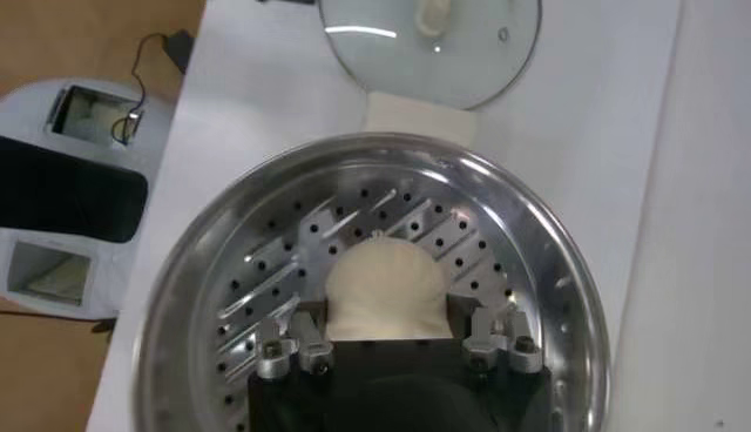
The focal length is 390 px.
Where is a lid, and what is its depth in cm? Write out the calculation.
Location: (439, 52)
Endpoints: (336, 54), (530, 54)
Size in pixels = 530 - 336 = 194 px
Physical size ≈ 24.9 cm
Distance from the camera = focal length × physical size / size in pixels = 390 × 24.9 / 194 = 50.1 cm
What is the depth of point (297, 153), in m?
0.240
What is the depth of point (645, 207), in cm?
50.4
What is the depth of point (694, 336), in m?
0.489
